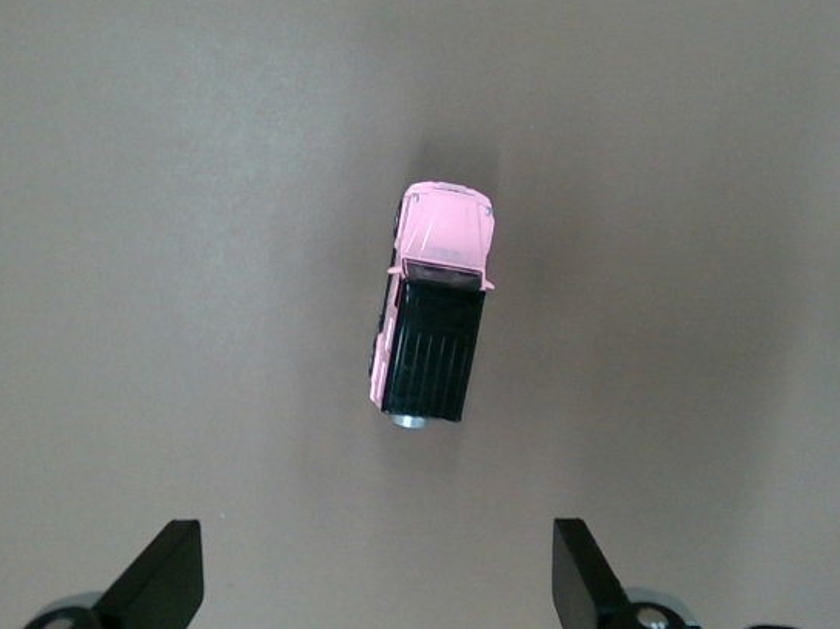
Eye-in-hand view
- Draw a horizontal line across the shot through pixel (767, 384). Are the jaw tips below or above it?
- Below
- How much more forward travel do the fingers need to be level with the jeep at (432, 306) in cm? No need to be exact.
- Approximately 14 centimeters
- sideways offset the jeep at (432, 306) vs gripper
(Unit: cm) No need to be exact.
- Right 2 centimeters
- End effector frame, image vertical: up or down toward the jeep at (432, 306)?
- Up
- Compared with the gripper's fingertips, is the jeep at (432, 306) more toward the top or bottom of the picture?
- Top
